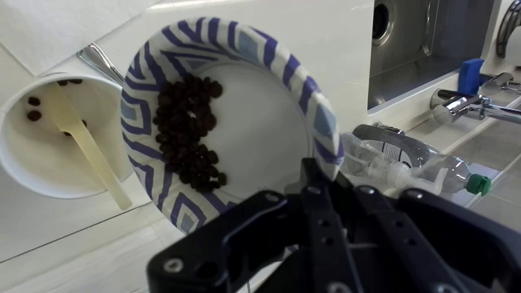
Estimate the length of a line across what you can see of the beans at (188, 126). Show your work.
Actual size: about 7.7 cm
Edge pixels: (186, 75), (192, 188)
Size in pixels = sqrt((192 - 186)^2 + (188 - 75)^2) = 113 px
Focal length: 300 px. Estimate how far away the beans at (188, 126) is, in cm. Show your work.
Distance from the camera = focal length * actual size / size in pixels = 300 * 7.7 / 113 = 20.4 cm
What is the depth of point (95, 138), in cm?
28.5
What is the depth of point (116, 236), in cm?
36.0
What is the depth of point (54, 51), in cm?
26.6
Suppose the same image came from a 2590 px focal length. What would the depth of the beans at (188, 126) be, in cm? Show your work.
Distance from the camera = focal length * actual size / size in pixels = 2590 * 7.7 / 113 = 176.5 cm
